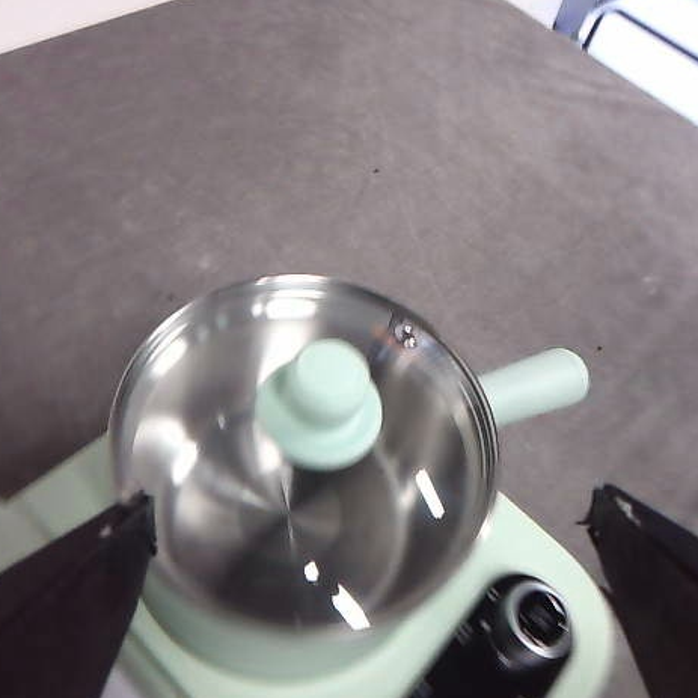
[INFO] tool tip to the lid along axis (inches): 4.7
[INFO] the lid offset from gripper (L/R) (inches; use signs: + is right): -1.0
